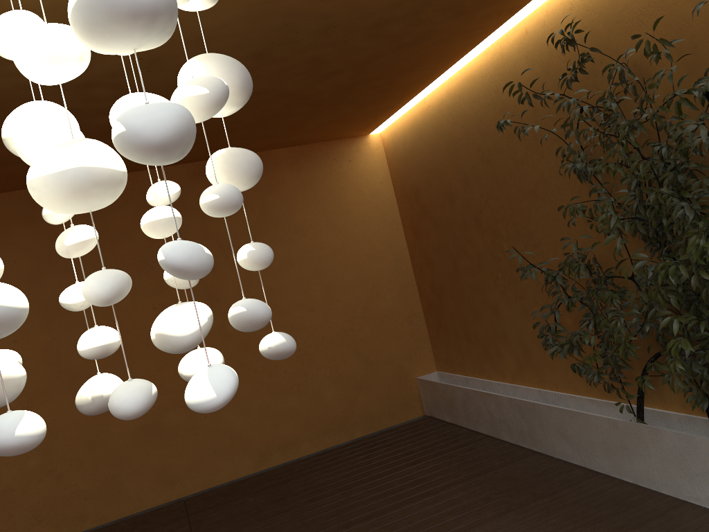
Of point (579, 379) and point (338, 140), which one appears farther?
point (338, 140)

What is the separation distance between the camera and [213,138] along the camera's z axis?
517 centimetres

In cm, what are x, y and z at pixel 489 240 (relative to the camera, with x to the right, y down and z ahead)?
(111, -21, 502)

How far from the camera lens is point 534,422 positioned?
14.9 feet

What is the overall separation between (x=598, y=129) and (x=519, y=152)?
1079 millimetres

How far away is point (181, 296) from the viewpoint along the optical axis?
225 inches

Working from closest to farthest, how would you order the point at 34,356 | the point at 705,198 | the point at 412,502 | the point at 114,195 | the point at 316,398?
the point at 114,195, the point at 705,198, the point at 412,502, the point at 34,356, the point at 316,398

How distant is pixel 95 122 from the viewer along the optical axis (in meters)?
4.08

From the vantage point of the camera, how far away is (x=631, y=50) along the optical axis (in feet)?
10.2

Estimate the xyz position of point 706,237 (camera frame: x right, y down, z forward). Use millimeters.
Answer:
(1650, -135, 2878)

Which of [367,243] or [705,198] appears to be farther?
[367,243]

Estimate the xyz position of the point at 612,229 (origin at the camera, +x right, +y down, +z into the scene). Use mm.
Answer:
(1276, -180, 3037)

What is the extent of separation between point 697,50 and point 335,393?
4330 mm

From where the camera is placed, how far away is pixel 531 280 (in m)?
4.61

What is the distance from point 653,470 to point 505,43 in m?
2.90

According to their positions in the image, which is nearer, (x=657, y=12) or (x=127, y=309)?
(x=657, y=12)

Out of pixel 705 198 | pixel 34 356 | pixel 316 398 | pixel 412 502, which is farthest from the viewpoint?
pixel 316 398

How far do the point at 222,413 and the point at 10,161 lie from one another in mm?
2803

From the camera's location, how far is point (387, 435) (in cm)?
596

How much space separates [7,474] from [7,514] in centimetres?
33

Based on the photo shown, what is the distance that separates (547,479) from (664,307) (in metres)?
1.64

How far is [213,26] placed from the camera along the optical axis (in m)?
3.09

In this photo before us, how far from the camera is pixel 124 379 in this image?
18.0 feet
